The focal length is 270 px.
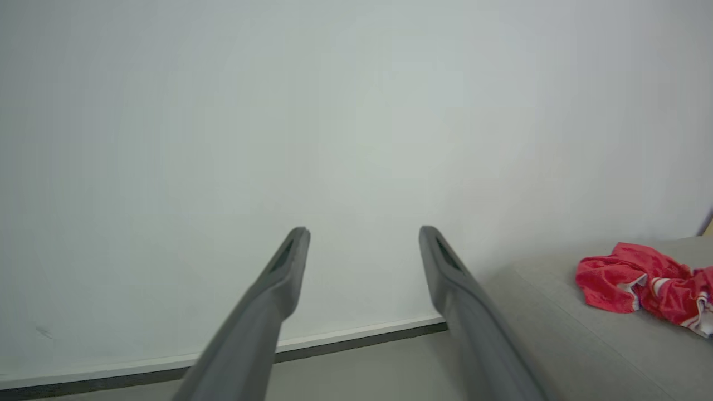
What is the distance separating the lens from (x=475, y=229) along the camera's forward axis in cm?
69.6

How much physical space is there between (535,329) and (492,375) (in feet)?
1.880

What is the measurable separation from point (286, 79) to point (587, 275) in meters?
0.637

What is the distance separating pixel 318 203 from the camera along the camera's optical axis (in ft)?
1.737

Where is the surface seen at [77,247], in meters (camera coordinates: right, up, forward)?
(-0.461, -0.057, 0.425)

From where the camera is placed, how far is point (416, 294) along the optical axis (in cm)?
72.7

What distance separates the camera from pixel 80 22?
1.059 ft

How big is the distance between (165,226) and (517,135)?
74.0 cm

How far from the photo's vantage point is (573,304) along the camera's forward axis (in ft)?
1.577

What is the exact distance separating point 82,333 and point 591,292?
3.116 ft

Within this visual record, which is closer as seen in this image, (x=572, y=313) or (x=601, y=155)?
(x=572, y=313)

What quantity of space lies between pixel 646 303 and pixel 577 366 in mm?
163

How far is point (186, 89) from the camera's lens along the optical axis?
1.284 ft

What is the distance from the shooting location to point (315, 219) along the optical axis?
54.2 cm

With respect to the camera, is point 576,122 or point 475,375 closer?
point 475,375

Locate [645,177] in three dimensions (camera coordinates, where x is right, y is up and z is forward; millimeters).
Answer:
(938, 115, 837)

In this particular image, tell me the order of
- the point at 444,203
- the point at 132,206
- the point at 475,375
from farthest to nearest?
the point at 444,203 → the point at 132,206 → the point at 475,375

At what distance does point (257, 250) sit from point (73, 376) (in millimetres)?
444

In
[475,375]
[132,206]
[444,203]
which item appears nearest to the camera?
[475,375]

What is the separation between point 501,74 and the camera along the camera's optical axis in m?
0.537

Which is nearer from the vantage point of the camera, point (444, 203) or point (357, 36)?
point (357, 36)

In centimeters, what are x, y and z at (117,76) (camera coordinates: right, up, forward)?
(-33.2, 19.0, 35.8)

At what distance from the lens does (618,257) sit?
19.29 inches
